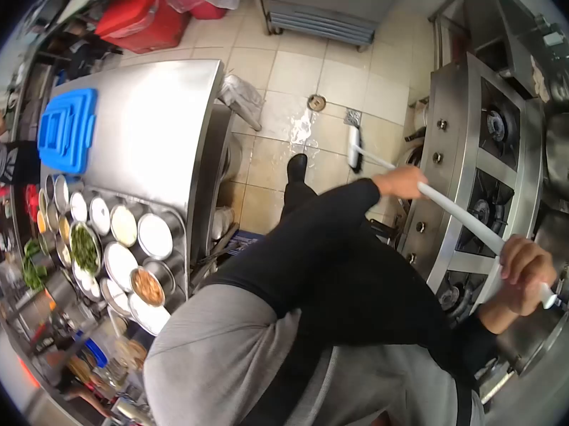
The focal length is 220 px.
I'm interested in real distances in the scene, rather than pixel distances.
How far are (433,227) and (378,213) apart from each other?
2.245 feet

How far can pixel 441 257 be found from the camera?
59.5cm

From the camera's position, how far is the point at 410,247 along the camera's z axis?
2.654 feet

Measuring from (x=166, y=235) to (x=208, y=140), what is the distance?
416 mm

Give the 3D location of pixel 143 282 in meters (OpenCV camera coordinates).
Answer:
(-0.326, 0.157, 0.412)

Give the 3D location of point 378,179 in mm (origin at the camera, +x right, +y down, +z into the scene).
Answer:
(205, -73, 443)

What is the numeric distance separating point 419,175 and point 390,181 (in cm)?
8.8

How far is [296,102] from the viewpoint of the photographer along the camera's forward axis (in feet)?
3.939

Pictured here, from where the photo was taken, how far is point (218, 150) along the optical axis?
745 mm

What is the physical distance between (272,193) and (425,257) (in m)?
0.957

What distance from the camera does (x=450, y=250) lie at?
58.8 cm

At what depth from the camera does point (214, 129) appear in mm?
703

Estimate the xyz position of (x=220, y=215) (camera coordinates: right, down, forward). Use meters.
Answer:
(-0.352, 0.014, 1.175)

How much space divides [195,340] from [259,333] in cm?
4.9

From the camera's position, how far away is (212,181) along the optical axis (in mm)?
776

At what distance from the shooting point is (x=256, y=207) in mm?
1378

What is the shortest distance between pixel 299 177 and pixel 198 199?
68.3 centimetres

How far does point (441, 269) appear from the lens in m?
0.599
